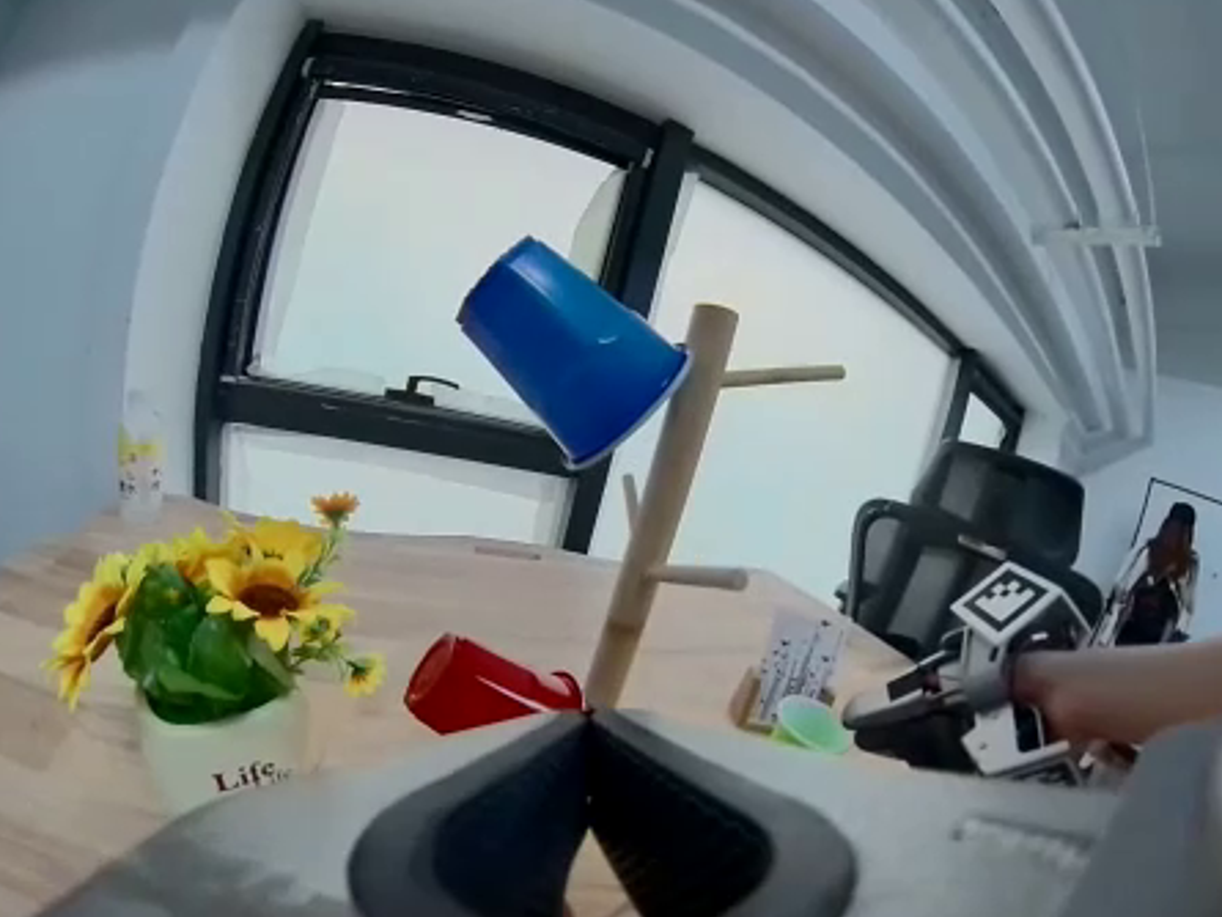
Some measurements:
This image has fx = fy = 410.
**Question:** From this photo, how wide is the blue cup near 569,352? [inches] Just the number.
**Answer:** 2.0

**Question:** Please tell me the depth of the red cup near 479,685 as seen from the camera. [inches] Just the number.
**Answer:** 7.5

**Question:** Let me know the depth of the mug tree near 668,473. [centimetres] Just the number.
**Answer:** 18.5

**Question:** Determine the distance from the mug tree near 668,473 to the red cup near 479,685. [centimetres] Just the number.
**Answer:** 13.6

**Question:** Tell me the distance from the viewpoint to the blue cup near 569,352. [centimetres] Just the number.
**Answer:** 14.1

